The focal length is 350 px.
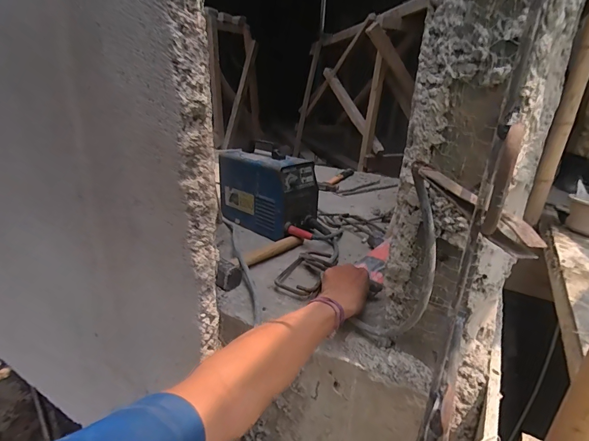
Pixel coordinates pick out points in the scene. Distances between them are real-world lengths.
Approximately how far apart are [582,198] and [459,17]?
190.4 centimetres

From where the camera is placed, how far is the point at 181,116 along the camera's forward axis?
1.250 ft

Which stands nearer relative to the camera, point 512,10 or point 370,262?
point 512,10

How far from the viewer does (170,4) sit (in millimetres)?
346

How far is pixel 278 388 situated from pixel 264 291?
33.8 cm

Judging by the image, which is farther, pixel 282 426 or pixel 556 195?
pixel 556 195

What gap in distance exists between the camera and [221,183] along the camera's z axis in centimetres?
103.8

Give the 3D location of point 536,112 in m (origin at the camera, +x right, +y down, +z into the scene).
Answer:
(0.274, -0.123, 0.391)

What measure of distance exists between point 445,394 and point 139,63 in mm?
463

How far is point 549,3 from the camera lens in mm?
319

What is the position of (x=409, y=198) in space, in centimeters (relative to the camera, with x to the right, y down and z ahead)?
(14.3, -2.7, 43.1)

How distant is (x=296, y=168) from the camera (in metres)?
0.888

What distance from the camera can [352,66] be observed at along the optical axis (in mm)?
2113

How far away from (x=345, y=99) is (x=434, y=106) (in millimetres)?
1956

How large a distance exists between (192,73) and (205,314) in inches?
11.98

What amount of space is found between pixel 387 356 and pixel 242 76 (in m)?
2.498

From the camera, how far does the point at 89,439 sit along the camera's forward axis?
22.5 centimetres

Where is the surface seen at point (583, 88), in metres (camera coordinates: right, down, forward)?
(1.490, -0.684, 1.786)

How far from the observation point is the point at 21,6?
60.0 cm

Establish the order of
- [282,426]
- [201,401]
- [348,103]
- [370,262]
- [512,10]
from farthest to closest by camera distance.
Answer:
1. [348,103]
2. [370,262]
3. [282,426]
4. [512,10]
5. [201,401]

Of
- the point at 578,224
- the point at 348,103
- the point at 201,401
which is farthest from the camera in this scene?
the point at 348,103

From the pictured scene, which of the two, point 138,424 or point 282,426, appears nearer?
point 138,424

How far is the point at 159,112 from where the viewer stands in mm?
394
